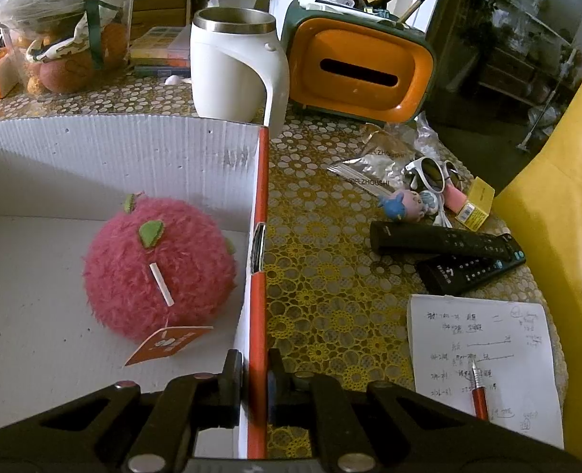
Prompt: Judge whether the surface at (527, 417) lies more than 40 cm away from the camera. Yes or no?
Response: No.

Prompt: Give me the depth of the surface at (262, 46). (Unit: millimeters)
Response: 323

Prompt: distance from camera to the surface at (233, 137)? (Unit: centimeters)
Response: 23

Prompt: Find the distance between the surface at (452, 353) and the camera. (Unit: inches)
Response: 11

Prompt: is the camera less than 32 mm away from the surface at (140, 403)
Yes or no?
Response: No.

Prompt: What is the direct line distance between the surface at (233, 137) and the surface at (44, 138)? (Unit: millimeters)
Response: 145

